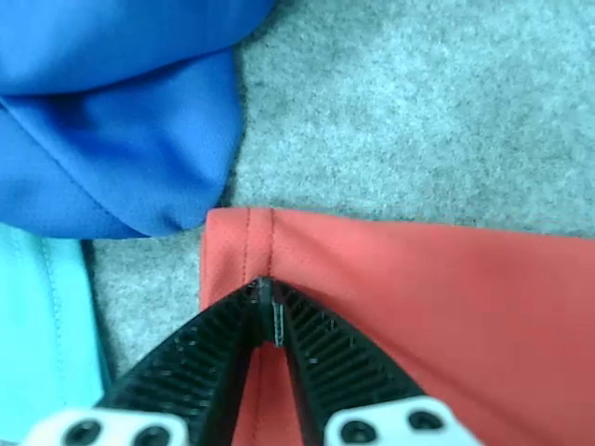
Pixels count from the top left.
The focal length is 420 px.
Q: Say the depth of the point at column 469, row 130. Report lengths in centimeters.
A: 14.0 cm
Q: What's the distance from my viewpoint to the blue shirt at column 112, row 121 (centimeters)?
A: 12.8 cm
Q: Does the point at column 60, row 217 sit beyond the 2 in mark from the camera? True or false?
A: true
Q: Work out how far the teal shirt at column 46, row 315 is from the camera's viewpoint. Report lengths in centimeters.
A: 12.4 cm
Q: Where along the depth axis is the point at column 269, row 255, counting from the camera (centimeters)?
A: 12.5 cm
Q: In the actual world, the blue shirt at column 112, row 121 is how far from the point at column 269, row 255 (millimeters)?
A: 62 mm
